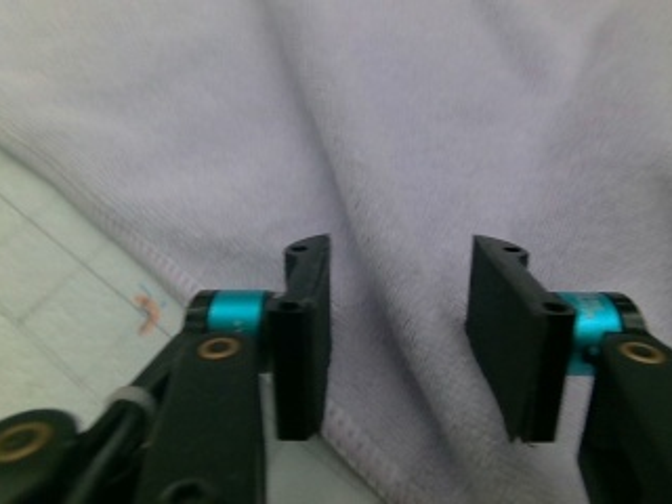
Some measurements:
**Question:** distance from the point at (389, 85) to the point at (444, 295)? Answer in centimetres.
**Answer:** 7.7 cm

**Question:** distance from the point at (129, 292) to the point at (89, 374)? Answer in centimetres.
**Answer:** 2.1 cm

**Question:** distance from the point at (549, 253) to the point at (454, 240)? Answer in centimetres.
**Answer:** 2.3 cm

